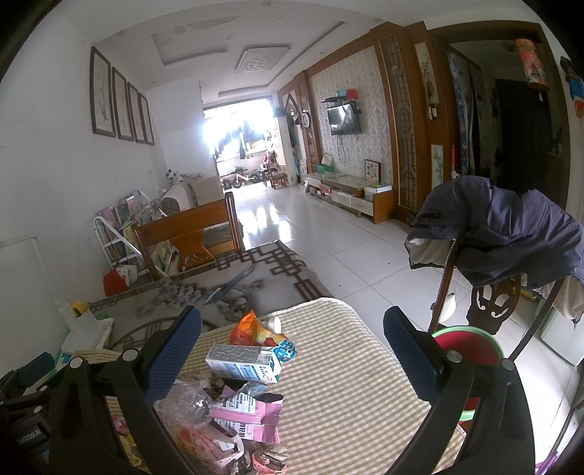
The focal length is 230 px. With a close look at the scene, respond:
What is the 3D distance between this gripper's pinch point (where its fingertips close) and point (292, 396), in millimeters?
273

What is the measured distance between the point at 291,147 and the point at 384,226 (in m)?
3.34

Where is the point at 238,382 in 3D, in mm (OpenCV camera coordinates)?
(-92, 231, 321)

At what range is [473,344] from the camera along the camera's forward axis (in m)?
0.38

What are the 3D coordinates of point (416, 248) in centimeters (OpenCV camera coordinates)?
(43.2, 1.0, 70.2)

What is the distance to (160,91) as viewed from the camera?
2.32m

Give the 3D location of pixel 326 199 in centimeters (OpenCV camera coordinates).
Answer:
(54.7, -76.0, 362.2)

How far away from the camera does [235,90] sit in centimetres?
384.2

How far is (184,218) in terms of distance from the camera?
29.62 inches

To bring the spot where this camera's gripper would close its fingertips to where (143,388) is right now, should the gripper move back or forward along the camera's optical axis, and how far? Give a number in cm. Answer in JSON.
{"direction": "back", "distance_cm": 7.8}

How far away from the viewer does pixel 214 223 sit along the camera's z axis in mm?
791

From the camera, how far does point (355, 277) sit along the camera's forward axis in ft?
5.79

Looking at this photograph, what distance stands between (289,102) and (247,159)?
179.9cm

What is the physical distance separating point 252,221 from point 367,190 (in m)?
1.73

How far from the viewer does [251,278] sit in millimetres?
638

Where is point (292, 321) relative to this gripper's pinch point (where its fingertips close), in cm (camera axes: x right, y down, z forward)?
(-0.3, 12.6, 33.3)

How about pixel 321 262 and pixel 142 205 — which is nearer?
pixel 142 205

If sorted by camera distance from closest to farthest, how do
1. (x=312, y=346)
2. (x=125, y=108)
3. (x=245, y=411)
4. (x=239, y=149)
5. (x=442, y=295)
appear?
(x=245, y=411) → (x=312, y=346) → (x=442, y=295) → (x=125, y=108) → (x=239, y=149)

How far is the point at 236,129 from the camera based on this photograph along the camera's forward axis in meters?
4.83

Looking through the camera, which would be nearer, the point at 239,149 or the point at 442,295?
the point at 442,295

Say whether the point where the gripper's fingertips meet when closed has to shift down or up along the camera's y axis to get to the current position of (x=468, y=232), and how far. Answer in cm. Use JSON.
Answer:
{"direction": "up", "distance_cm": 7.3}

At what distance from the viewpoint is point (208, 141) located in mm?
3261

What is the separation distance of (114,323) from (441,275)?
6.753ft

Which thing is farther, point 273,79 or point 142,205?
point 273,79

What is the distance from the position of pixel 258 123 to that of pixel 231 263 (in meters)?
5.28

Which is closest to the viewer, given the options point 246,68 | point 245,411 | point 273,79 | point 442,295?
point 245,411

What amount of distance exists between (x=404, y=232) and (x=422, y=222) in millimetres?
1868
